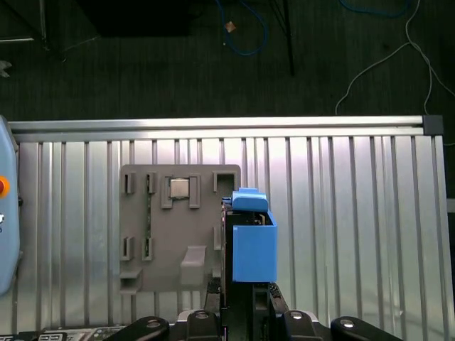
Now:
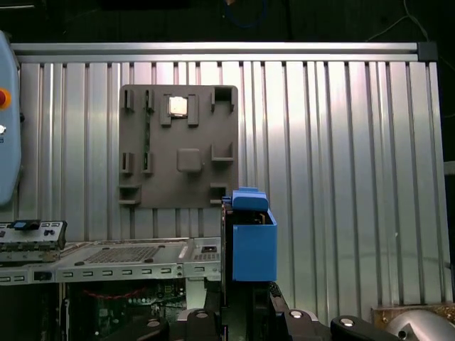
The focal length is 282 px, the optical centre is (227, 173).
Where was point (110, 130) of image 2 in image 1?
[110, 210]
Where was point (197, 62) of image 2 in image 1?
[199, 139]
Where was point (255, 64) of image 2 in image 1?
[258, 140]
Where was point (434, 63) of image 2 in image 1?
[440, 136]
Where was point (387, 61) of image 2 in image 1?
[392, 135]
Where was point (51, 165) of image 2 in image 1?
[50, 247]
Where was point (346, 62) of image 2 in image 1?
[351, 136]
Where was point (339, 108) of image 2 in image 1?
[343, 185]
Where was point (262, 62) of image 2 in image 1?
[265, 138]
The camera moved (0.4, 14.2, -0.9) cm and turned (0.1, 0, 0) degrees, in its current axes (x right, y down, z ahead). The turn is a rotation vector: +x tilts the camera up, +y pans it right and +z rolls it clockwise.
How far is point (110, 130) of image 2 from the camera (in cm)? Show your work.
Same point in image 1: (110, 210)
Lens distortion: small
Without the rotation = (110, 210) rotated by (-0.1, 0, 0) degrees = (110, 211)
Disparity in y = 211 - 130 = 81 px
Pixels from centre = 211 - 173 = 38 px
Depth = (focal length × move down - pixels from centre × move ahead) / disparity = (282 × 14.2 - 38 × (-0.9)) / 81 = (4004.4 - (-34.2)) / 81 = 4038.6 / 81 = 49.9 cm
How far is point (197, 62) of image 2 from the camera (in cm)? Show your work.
Same point in image 1: (199, 139)
Lens distortion: small
Without the rotation = (199, 139) rotated by (-0.1, 0, 0) degrees = (199, 139)
Disparity in y = 139 - 62 = 77 px
Pixels from centre = 139 - 173 = -34 px
Depth = (focal length × move down - pixels from centre × move ahead) / disparity = (282 × 14.2 - (-34) × (-0.9)) / 77 = (4004.4 - 30.6) / 77 = 3973.8 / 77 = 51.6 cm
